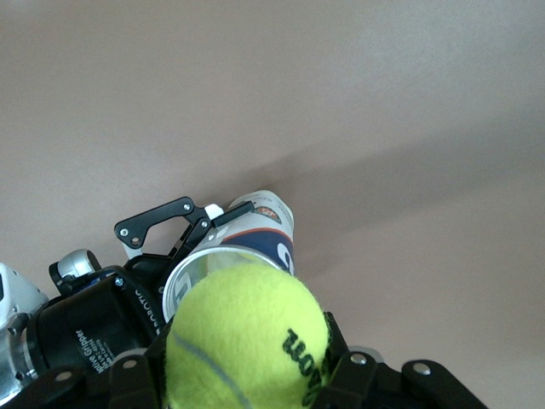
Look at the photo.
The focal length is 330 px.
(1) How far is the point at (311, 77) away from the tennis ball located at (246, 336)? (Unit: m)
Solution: 0.305 meters
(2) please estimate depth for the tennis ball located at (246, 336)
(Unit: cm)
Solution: 11.1 centimeters
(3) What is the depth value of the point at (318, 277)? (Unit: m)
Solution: 0.409 meters
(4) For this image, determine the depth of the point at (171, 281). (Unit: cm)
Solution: 20.9 centimeters
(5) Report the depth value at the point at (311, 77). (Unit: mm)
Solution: 351 millimeters
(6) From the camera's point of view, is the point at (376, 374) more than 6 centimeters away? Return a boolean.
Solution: true
